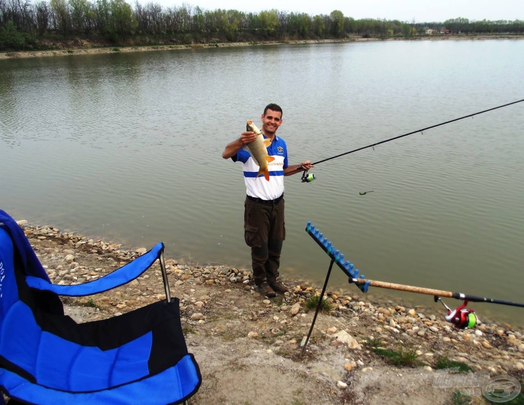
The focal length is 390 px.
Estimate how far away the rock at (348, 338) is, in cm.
361.5
